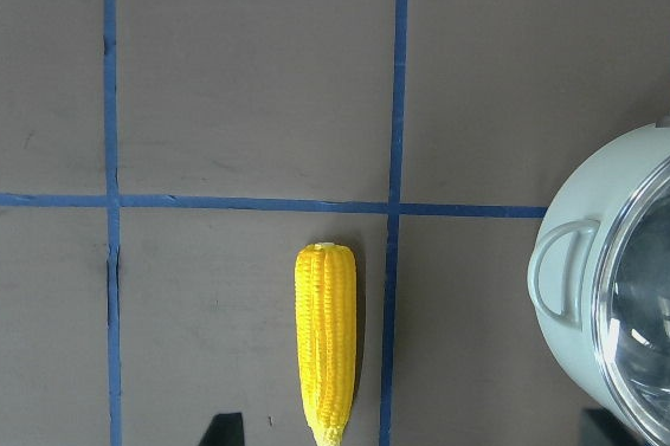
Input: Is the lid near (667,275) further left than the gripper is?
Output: No
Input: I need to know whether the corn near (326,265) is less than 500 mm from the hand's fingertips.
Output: Yes
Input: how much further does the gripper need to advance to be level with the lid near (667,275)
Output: 274 mm ahead.
